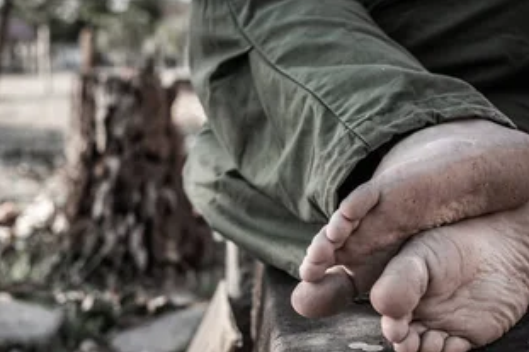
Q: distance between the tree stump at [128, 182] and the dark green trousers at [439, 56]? 110 centimeters.
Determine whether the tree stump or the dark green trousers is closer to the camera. The dark green trousers.
